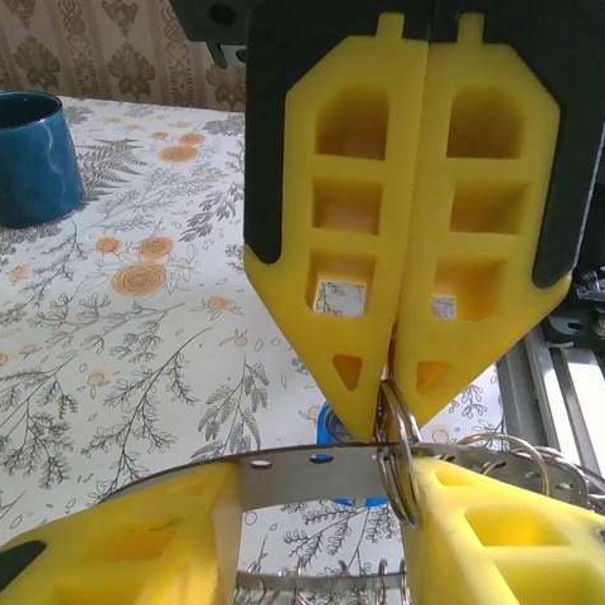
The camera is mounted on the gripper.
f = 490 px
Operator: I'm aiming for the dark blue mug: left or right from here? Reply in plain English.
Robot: Easy: left.
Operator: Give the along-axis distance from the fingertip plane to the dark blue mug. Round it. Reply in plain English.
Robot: 30 centimeters along the approach axis.
